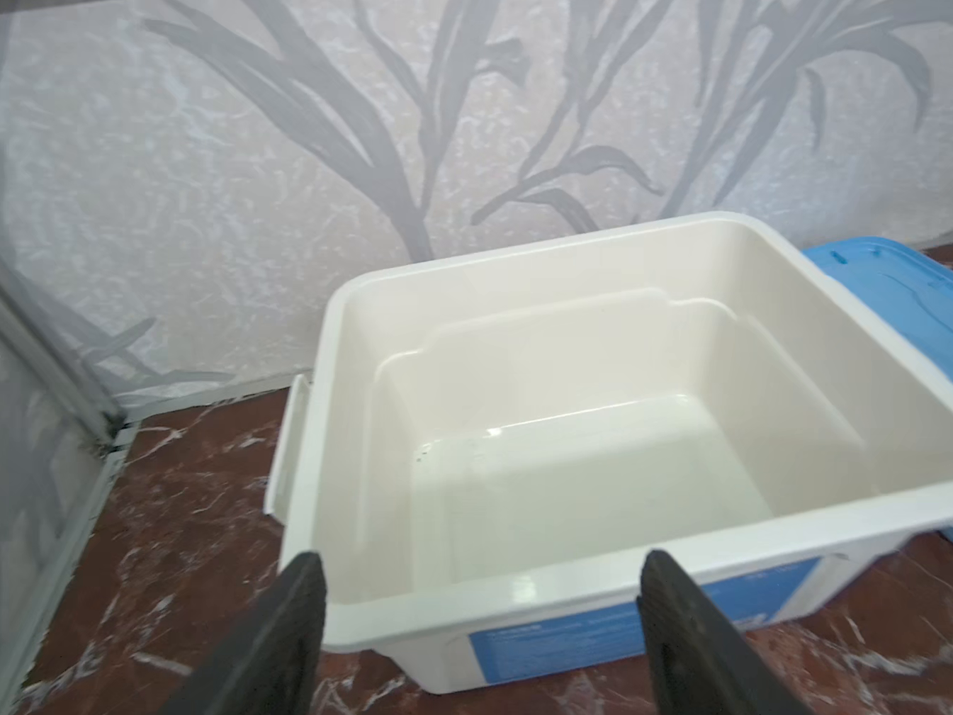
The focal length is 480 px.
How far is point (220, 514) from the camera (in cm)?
42.3
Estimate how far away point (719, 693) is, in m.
0.06
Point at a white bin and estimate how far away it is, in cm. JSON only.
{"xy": [540, 584], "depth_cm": 18.8}
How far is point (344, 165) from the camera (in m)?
0.45
